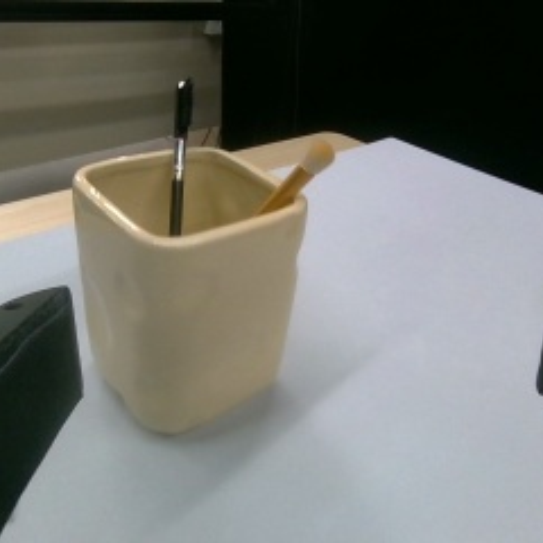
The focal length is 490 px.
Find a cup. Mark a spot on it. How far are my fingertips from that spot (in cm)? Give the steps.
Where the fingertips would meet: pixel (302, 303), depth ≈ 11.4 cm
Cup: pixel (188, 292), depth ≈ 18.2 cm
Forward = object depth - fingertip depth = 18.2 - 11.4 = 6.8 cm
Right of the fingertips ≈ -3.6 cm
Down from the fingertips ≈ 0.0 cm
Distance = √(forward² + right² + down²) = √(6.8² + (-3.6)² + 0.0²) = 7.7 cm
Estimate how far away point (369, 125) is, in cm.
131.5
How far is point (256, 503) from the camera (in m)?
0.210
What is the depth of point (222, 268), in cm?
18.6
